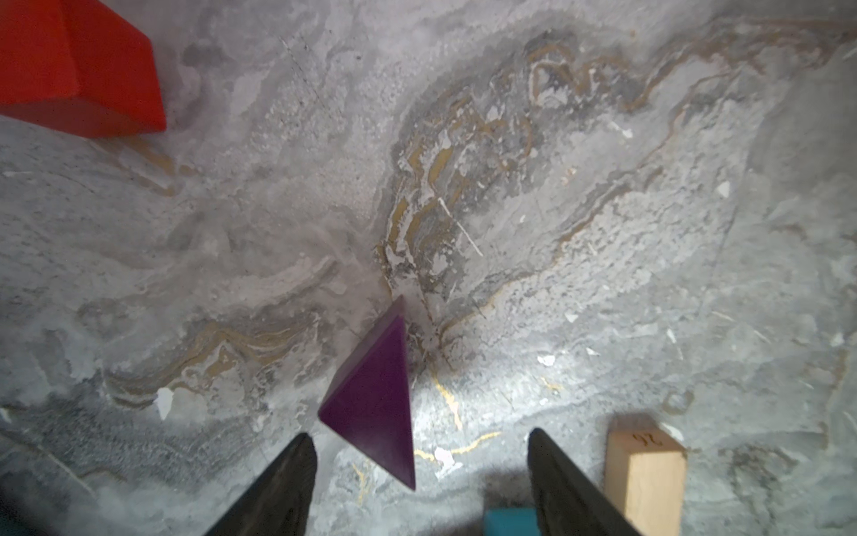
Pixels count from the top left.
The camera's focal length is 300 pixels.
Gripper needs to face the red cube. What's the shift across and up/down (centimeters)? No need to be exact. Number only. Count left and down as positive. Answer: (9, -10)
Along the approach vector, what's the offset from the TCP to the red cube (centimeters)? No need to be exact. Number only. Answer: 3
